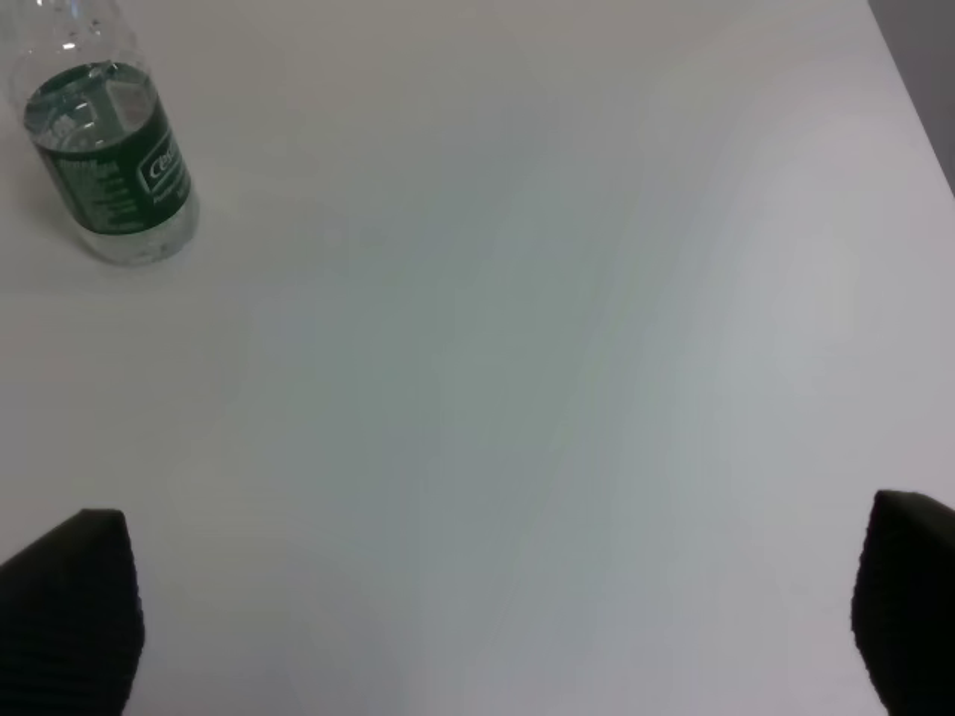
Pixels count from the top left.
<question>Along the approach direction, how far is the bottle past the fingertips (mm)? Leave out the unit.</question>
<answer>288</answer>
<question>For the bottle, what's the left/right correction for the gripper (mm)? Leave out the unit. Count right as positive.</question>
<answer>-164</answer>
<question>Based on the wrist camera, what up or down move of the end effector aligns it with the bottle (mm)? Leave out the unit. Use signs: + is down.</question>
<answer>-35</answer>
